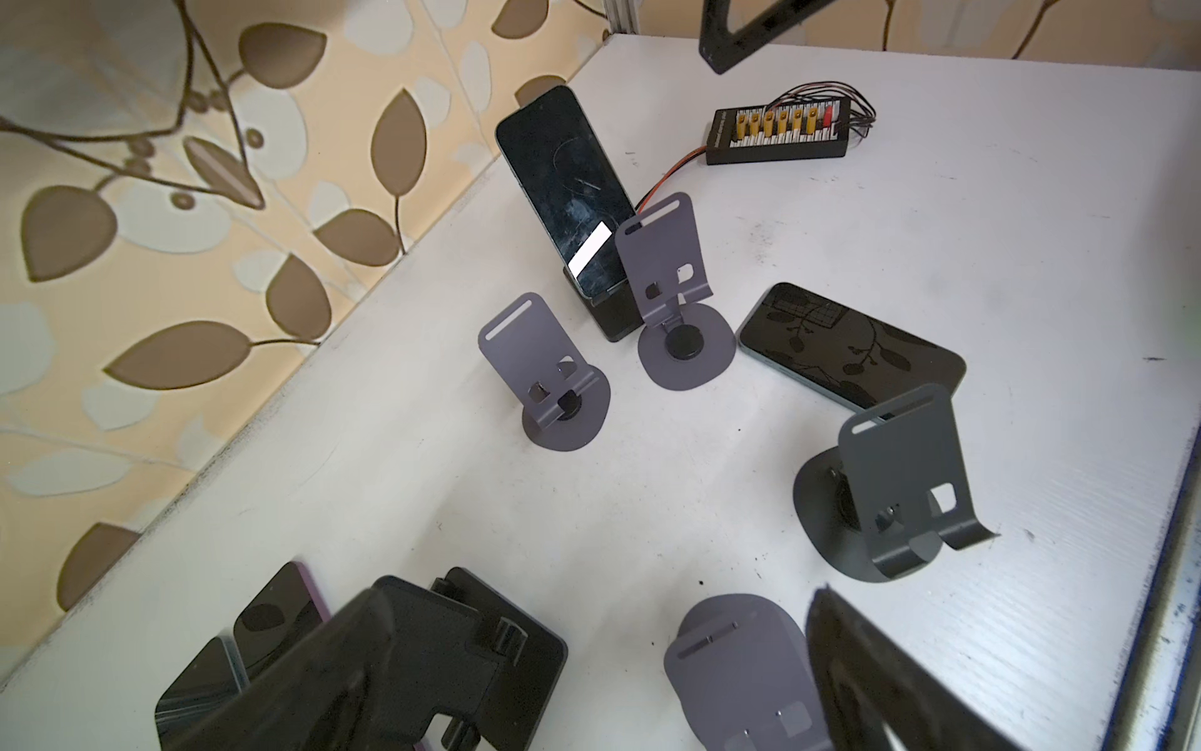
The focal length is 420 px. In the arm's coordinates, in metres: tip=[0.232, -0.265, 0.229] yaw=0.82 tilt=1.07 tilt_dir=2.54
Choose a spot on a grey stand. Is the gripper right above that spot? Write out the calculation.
Grey stand: at (735, 657)
Spot straight below the gripper: (670, 639)
Error right in the picture ≈ 0.027 m
Error up in the picture ≈ -0.006 m
Picture right, in the arm's axes = (cos(yaw), sin(yaw)) = (cos(0.82), sin(0.82)) = (0.682, 0.731)
Picture up, in the arm's axes = (-sin(yaw), cos(yaw)) = (-0.731, 0.682)
Move = error right × picture right + error up × picture up = 0.027 × (0.682, 0.731) + (-0.006) × (-0.731, 0.682) = (0.023, 0.016) m
Goal = tip + move = (0.232, -0.265) + (0.023, 0.016) = (0.255, -0.249) m
Length of the move = √(0.023² + 0.016²) = 0.028 m
Lined up (within 0.02 m)? 0.028 ≥ 0.02, so no
